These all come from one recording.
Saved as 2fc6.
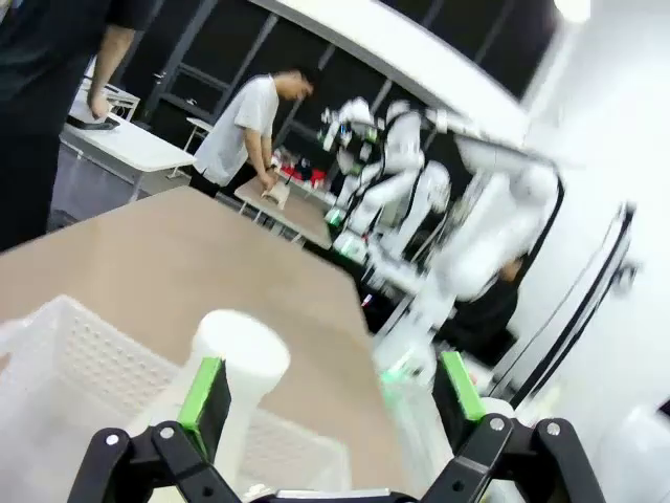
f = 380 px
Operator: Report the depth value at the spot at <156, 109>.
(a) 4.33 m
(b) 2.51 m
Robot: (a)
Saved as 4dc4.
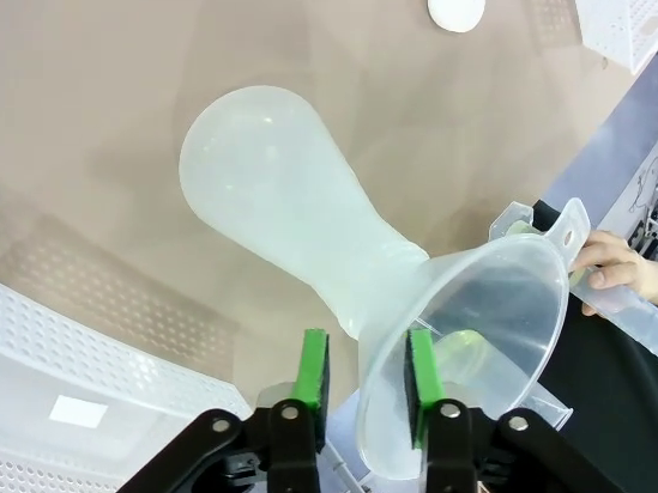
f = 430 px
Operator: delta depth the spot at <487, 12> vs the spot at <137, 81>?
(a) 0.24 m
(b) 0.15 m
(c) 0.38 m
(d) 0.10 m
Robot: (d)
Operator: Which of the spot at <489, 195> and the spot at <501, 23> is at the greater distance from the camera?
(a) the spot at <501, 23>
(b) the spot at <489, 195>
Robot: (b)
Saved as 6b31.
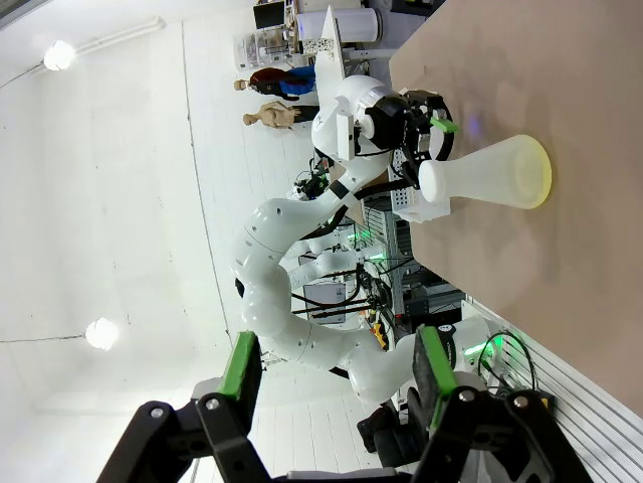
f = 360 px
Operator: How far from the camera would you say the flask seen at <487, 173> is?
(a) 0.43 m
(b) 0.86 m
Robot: (a)
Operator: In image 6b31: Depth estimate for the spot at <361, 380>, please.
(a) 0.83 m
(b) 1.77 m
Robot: (a)
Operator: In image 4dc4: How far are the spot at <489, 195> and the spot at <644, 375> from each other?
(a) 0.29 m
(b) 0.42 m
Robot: (a)
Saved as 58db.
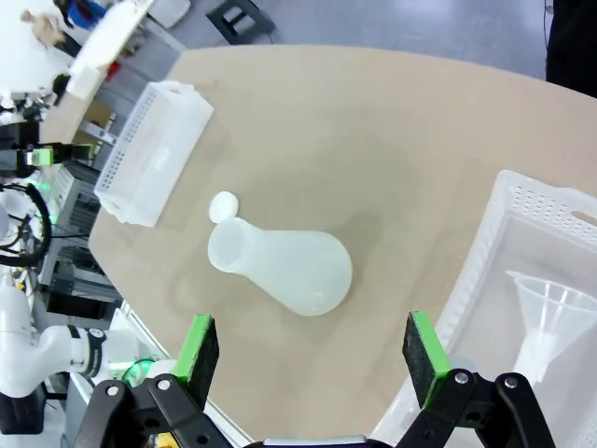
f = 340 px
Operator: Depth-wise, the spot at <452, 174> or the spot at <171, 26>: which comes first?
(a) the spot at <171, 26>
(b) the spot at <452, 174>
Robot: (b)
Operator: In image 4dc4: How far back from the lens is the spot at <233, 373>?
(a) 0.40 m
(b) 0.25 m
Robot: (a)
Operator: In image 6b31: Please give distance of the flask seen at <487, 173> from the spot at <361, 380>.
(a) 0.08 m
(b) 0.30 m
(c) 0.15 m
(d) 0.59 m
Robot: (d)
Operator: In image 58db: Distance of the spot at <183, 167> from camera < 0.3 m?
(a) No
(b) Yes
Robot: (a)
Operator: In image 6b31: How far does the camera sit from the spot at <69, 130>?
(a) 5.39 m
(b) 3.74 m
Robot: (b)
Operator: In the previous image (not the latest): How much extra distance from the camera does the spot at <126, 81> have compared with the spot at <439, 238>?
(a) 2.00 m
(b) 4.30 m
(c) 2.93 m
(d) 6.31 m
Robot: (c)
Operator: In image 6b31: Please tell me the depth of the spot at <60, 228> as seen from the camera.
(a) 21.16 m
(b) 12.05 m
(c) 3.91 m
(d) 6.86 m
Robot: (c)
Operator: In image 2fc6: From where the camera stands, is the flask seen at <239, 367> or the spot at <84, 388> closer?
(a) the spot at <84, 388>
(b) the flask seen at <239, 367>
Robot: (b)
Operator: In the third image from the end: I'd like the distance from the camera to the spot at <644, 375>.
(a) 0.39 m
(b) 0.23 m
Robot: (a)
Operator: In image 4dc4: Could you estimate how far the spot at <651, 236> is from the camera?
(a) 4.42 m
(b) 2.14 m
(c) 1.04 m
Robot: (a)
